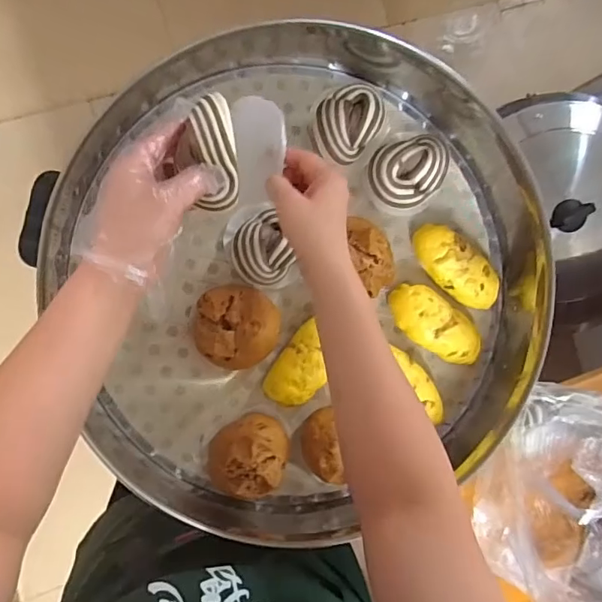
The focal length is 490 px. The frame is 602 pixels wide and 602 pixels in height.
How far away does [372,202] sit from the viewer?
1.890 feet

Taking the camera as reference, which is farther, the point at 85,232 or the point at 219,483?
the point at 219,483

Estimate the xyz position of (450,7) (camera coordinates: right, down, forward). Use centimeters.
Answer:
(41.8, -82.0, 137.1)

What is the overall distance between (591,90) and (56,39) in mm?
1308

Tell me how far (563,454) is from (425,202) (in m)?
0.320

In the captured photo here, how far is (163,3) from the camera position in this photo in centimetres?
132.6

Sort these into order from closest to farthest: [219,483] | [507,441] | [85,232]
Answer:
[85,232] < [219,483] < [507,441]

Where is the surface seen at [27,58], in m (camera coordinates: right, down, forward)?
(-0.693, -0.613, 1.244)

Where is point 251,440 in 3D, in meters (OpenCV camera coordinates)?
(-0.050, 0.143, 0.504)

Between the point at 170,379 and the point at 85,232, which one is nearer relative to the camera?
the point at 85,232

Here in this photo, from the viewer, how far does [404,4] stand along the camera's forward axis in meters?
1.352

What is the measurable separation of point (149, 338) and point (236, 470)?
17.1 centimetres

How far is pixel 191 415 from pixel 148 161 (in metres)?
0.288

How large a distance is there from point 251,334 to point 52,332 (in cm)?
19.9

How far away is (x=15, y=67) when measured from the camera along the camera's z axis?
123.7 centimetres

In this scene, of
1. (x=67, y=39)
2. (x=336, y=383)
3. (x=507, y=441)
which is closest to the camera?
(x=336, y=383)

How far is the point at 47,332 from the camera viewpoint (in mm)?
343

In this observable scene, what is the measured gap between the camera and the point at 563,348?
135.0 cm

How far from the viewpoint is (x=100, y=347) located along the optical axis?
1.204 ft

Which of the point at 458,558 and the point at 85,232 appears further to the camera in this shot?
the point at 85,232

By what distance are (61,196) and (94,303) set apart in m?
0.135

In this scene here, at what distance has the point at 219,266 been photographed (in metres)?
0.552

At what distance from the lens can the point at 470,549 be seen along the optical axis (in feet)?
1.034
